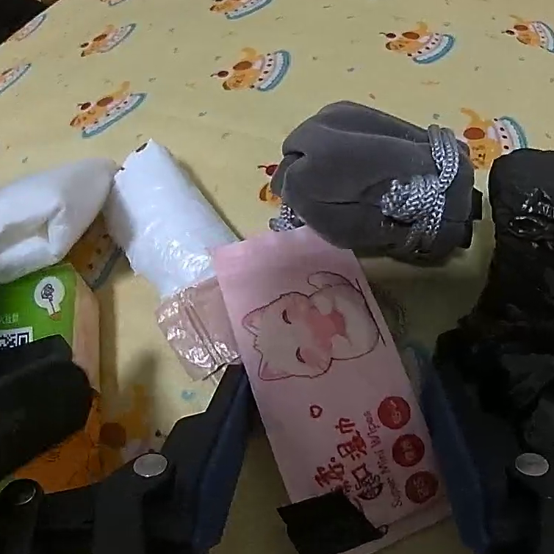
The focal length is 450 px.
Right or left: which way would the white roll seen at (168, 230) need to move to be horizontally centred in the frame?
Right
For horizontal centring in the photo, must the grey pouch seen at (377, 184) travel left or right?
Left
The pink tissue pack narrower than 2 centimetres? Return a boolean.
False
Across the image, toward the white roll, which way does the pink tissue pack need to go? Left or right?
Left
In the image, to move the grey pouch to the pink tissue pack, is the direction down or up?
Down
